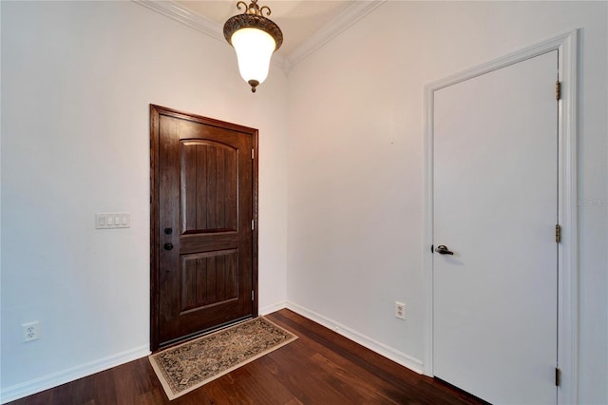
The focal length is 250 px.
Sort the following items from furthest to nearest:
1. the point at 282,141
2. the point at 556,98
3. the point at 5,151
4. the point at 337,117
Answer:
the point at 282,141 > the point at 337,117 > the point at 5,151 > the point at 556,98

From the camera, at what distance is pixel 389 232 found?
2107mm

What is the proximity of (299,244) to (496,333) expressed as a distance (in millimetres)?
1927

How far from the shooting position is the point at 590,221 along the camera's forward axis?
4.15ft

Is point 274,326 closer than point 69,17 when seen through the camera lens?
No

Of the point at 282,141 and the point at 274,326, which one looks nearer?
the point at 274,326

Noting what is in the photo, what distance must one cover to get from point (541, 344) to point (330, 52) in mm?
2821

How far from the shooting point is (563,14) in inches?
52.5

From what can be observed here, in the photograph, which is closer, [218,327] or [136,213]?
[136,213]

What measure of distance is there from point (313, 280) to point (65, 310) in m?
2.08

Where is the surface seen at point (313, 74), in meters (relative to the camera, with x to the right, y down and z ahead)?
(0.11, -1.42, 2.81)

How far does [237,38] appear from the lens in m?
1.54

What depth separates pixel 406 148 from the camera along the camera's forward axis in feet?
6.55

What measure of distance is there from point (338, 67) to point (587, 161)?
78.9 inches

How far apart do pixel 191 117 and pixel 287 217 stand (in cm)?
153

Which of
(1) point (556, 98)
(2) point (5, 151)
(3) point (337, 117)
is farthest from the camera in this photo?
(3) point (337, 117)

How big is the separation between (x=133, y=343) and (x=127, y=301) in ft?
1.16

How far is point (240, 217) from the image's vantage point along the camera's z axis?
2.76m

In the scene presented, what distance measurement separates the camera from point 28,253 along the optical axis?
1712mm

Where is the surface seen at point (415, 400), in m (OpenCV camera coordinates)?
(0.72, 1.27, 1.62)

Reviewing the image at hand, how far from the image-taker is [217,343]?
229cm

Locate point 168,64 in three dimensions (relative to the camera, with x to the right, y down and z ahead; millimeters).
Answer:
(-1230, -1255, 2299)

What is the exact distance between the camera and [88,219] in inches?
75.7
